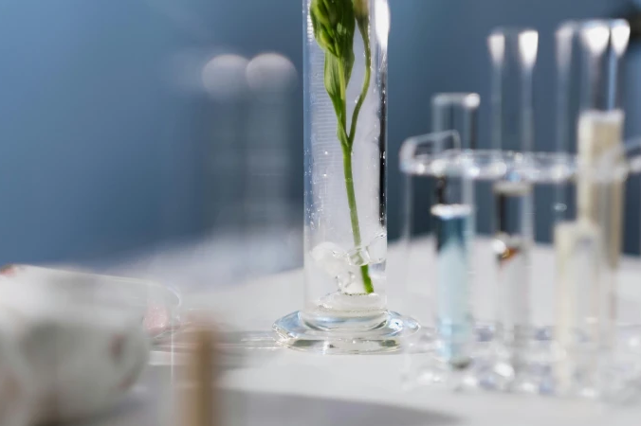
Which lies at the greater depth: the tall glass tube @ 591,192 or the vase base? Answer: the vase base
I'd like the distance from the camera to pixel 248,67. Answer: 36.6 centimetres
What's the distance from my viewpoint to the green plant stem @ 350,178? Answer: 58.8 centimetres
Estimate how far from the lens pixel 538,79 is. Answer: 52.9 centimetres
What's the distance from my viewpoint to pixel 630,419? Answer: 48.7 centimetres
